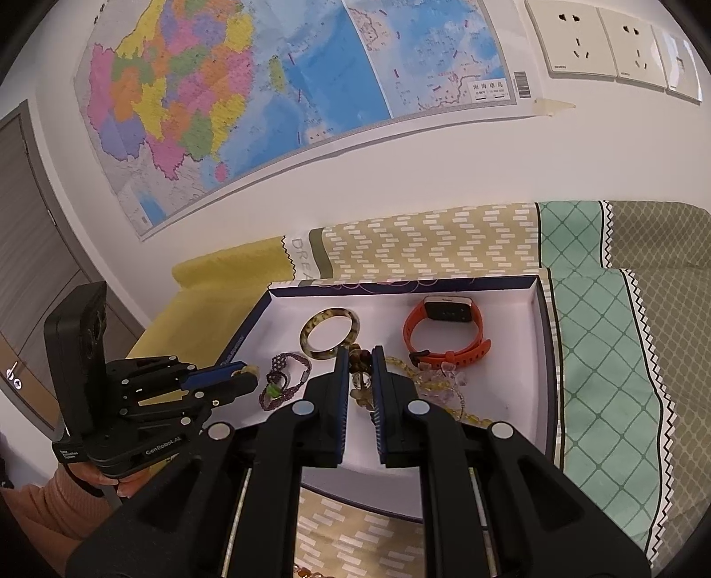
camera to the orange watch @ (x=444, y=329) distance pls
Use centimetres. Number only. 22.5
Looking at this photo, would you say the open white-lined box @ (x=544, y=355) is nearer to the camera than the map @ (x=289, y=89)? yes
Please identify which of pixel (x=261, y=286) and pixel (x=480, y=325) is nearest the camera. pixel (x=480, y=325)
